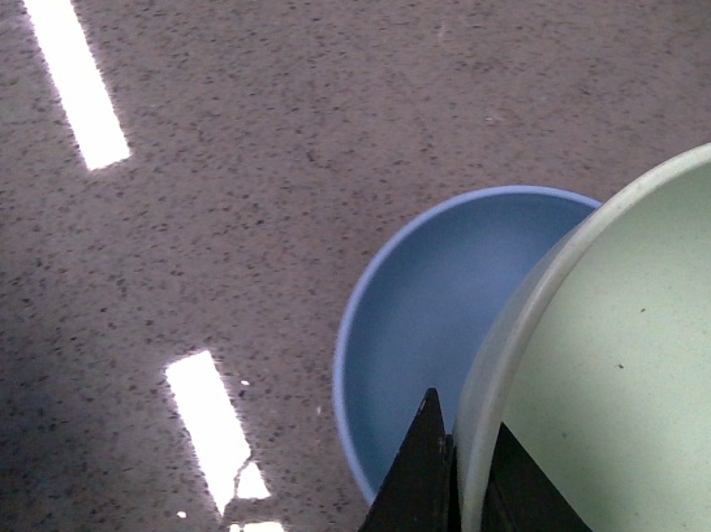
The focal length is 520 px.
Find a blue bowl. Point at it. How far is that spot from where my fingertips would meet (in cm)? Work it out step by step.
Where the fingertips would meet: at (435, 404), depth: about 10.0 cm
Blue bowl: at (427, 299), depth: about 20.2 cm
Ahead = object depth - fingertip depth = 20.2 - 10.0 = 10.2 cm
Right of the fingertips: about 0.5 cm
Down from the fingertips: about -1.8 cm
Total distance = sqrt(ahead^2 + right^2 + down^2) = sqrt(10.2^2 + 0.5^2 + (-1.8)^2) = 10.4 cm
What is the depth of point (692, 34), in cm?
29.1
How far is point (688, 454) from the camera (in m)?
0.132
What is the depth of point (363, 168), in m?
0.243
